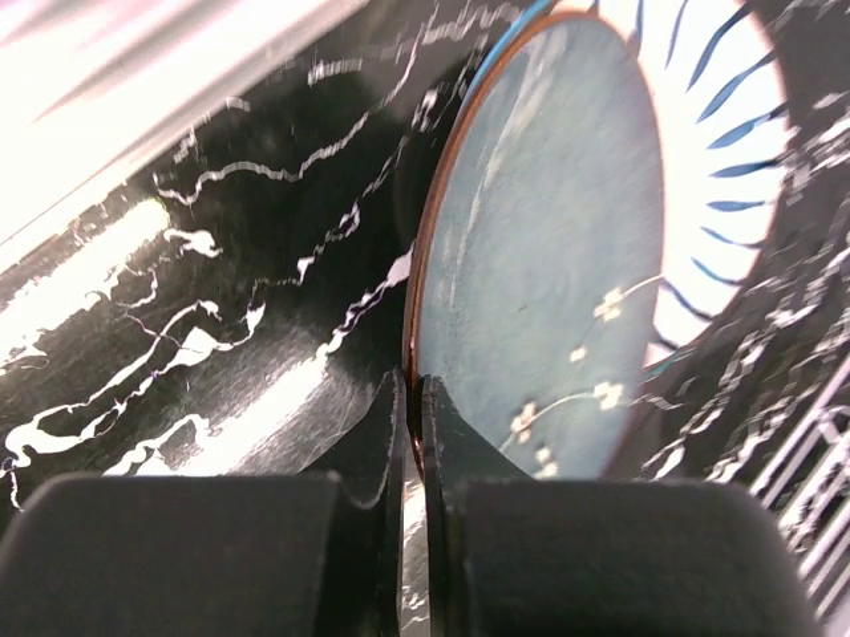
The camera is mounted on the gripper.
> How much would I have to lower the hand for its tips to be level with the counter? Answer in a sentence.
The fingertips are 12.1 centimeters off the counter.
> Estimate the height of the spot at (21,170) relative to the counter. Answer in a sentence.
The spot at (21,170) is 0.0 centimeters above the counter.
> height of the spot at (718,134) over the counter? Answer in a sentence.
Relative to the counter, the height of the spot at (718,134) is 3.8 centimeters.
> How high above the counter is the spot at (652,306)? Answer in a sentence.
The spot at (652,306) is 2.9 centimeters above the counter.
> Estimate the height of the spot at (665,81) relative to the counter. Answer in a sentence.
The spot at (665,81) is 4.1 centimeters above the counter.
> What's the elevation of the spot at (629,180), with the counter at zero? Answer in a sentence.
Measured up from the counter, the spot at (629,180) is at 4.1 centimeters.
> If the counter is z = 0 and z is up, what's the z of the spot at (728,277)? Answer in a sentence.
Measured up from the counter, the spot at (728,277) is at 2.8 centimeters.
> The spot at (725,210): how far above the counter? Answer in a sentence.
Relative to the counter, the height of the spot at (725,210) is 3.2 centimeters.
